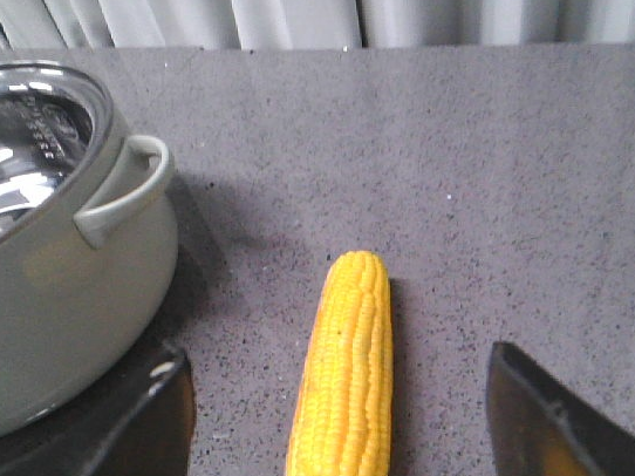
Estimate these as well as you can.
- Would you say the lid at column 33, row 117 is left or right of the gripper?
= left
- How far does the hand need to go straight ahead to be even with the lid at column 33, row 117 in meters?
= 0.324
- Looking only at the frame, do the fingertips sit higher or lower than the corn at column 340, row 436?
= higher
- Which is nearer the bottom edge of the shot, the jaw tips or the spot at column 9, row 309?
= the jaw tips
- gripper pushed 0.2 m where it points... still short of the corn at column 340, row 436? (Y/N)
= N
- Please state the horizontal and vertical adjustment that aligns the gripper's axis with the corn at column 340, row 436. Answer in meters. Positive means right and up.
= [0.002, -0.113]
